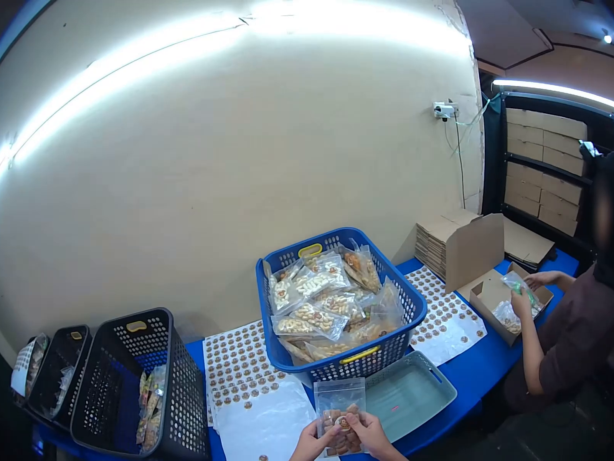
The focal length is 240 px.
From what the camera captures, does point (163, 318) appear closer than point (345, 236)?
Yes

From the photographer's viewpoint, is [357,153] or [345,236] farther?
[345,236]

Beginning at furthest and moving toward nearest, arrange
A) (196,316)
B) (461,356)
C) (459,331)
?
(196,316)
(459,331)
(461,356)

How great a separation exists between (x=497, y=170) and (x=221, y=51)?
5.650ft

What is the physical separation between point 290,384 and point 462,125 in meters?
1.447

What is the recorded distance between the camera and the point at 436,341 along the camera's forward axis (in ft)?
2.362

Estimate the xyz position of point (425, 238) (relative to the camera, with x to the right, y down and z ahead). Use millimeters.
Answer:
(602, 41, 1086)

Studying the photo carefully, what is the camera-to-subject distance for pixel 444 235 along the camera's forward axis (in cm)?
100.1

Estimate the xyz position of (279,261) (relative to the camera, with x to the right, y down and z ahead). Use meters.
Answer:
(-0.112, 0.126, 0.952)

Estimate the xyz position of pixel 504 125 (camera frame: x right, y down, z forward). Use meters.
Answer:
(1.290, -0.704, 1.022)

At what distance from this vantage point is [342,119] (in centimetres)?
78.9

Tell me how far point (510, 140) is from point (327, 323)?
5.290 feet

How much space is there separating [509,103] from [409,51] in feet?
2.940

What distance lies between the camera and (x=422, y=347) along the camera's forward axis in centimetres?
70.9

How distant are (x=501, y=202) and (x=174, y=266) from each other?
83.37 inches

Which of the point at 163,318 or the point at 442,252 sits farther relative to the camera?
the point at 442,252

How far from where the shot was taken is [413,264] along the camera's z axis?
1185mm

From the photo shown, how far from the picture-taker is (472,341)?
2.194 feet

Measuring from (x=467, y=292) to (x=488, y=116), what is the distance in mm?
1073

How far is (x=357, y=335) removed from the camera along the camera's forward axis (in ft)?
2.245

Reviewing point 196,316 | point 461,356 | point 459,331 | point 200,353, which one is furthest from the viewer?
point 196,316

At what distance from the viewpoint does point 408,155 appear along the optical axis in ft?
3.147

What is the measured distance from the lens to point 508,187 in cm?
122.4
